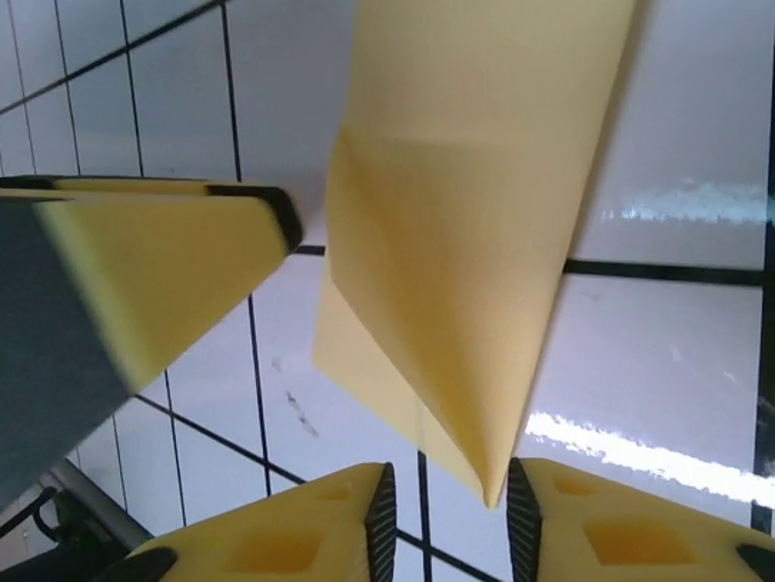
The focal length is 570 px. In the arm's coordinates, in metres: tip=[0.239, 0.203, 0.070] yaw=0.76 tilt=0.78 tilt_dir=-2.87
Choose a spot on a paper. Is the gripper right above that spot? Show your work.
Paper: pixel (489, 32)
Spot straight below the gripper: (616, 393)
Offset right in the image ≈ -0.033 m
Offset up in the image ≈ 0.091 m
Image right, in the arm's axes = (cos(yaw), sin(yaw)) = (cos(0.76), sin(0.76)) = (0.725, 0.689)
Image up, in the arm's axes = (-sin(yaw), cos(yaw)) = (-0.689, 0.725)
Move = offset right × image right + offset up × image up = -0.033 × (0.725, 0.689) + 0.091 × (-0.689, 0.725) = (-0.087, 0.043) m
New position = tip + move = (0.239, 0.203) + (-0.087, 0.043) = (0.152, 0.246) m
Distance to move = √((-0.087)² + 0.043²) = 0.097 m
Lined up (within 0.02 m)? 0.097 ≥ 0.02, so no
